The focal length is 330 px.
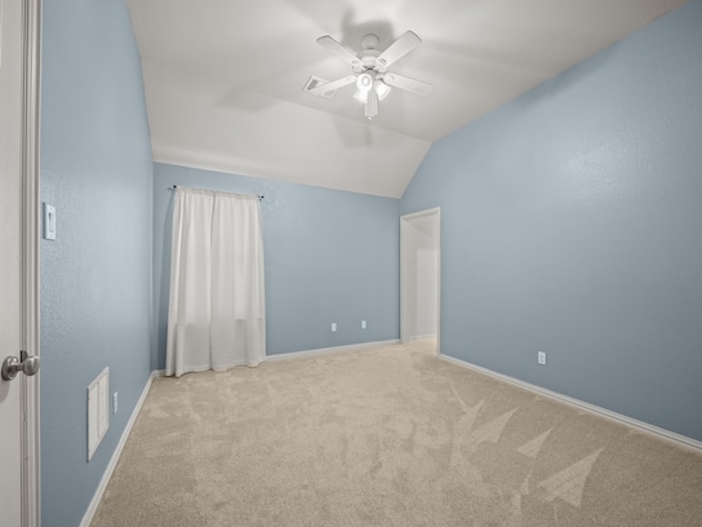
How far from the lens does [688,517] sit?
1459mm

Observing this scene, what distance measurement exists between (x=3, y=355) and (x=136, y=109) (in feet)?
7.25

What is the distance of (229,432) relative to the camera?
223cm

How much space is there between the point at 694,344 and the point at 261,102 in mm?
3807

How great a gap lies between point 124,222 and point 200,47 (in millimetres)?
1409

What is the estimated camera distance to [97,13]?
1589 mm

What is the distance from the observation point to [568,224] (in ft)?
8.79

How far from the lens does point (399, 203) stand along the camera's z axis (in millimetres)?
4884

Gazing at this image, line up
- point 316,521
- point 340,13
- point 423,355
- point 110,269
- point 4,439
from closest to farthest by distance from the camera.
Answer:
point 4,439, point 316,521, point 110,269, point 340,13, point 423,355

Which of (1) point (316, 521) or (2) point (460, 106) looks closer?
(1) point (316, 521)

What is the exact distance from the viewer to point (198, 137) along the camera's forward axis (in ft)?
11.0

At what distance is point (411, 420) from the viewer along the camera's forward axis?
7.76ft

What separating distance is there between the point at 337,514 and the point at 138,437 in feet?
4.85

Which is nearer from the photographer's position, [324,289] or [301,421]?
[301,421]

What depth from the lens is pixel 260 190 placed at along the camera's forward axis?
3963 mm

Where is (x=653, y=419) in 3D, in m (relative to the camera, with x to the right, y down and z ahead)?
(2.03, 1.04, 2.15)

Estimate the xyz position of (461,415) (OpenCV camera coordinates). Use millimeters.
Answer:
(830, 1138, 2440)

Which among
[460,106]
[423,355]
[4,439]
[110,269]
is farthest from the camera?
[423,355]

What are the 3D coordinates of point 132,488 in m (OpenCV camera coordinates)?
(-1.11, 1.15, 1.69)

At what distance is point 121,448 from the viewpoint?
2029 millimetres

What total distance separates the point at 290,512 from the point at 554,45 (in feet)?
11.1

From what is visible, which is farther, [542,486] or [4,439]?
[542,486]

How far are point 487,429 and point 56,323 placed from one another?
2426 mm
